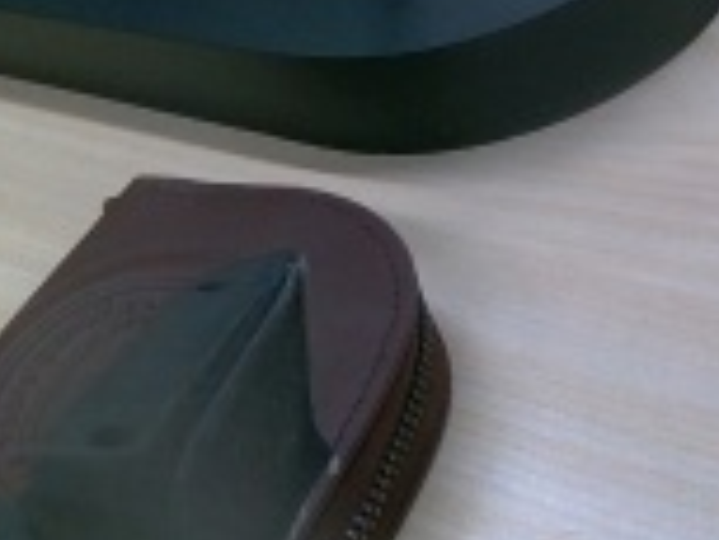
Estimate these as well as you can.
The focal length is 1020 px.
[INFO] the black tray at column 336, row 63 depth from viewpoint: 21.9 cm
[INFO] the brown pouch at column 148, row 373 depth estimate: 8.7 cm
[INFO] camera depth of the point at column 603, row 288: 19.2 cm
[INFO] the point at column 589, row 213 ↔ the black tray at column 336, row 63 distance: 6.2 cm
